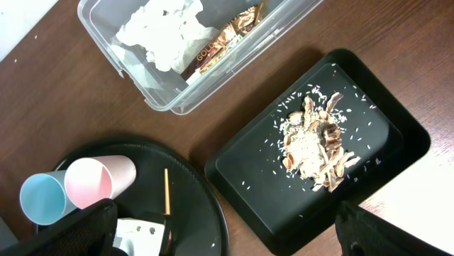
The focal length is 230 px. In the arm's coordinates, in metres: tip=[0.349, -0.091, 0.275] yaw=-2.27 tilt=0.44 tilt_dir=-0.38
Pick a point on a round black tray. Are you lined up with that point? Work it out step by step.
Round black tray: pixel (197, 223)
Spot straight below the gripper: (251, 146)
Offset right in the image ≈ -0.089 m
Offset up in the image ≈ -0.134 m
Image right, in the arm's axes = (cos(yaw), sin(yaw)) = (cos(-2.27), sin(-2.27)) = (-0.644, -0.765)
Image up, in the arm's axes = (-sin(yaw), cos(yaw)) = (0.765, -0.644)
Move = offset right × image right + offset up × image up = -0.089 × (-0.644, -0.765) + (-0.134) × (0.765, -0.644) = (-0.045, 0.154) m
Goal = tip + move = (0.349, -0.091) + (-0.045, 0.154) = (0.304, 0.063) m
Distance to move = √((-0.045)² + 0.154²) = 0.160 m
Lined up (within 0.02 m)? 0.160 ≥ 0.02, so no
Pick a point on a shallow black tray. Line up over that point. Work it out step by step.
Shallow black tray: pixel (287, 212)
Spot straight below the gripper: (251, 146)
Offset right in the image ≈ 0.059 m
Offset up in the image ≈ -0.106 m
Image right, in the arm's axes = (cos(yaw), sin(yaw)) = (cos(-2.27), sin(-2.27)) = (-0.644, -0.765)
Image up, in the arm's axes = (-sin(yaw), cos(yaw)) = (0.765, -0.644)
Move = offset right × image right + offset up × image up = 0.059 × (-0.644, -0.765) + (-0.106) × (0.765, -0.644) = (-0.119, 0.023) m
Goal = tip + move = (0.349, -0.091) + (-0.119, 0.023) = (0.230, -0.068) m
Distance to move = √((-0.119)² + 0.023²) = 0.121 m
Lined up before moving (within 0.02 m)? 0.121 ≥ 0.02, so no
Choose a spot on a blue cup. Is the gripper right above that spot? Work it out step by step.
Blue cup: pixel (46, 205)
Spot straight below the gripper: (251, 146)
Offset right in the image ≈ -0.305 m
Offset up in the image ≈ -0.089 m
Image right, in the arm's axes = (cos(yaw), sin(yaw)) = (cos(-2.27), sin(-2.27)) = (-0.644, -0.765)
Image up, in the arm's axes = (-sin(yaw), cos(yaw)) = (0.765, -0.644)
Move = offset right × image right + offset up × image up = -0.305 × (-0.644, -0.765) + (-0.089) × (0.765, -0.644) = (0.128, 0.291) m
Goal = tip + move = (0.349, -0.091) + (0.128, 0.291) = (0.477, 0.200) m
Distance to move = √(0.128² + 0.291²) = 0.318 m
Lined up (within 0.02 m)? 0.318 ≥ 0.02, so no
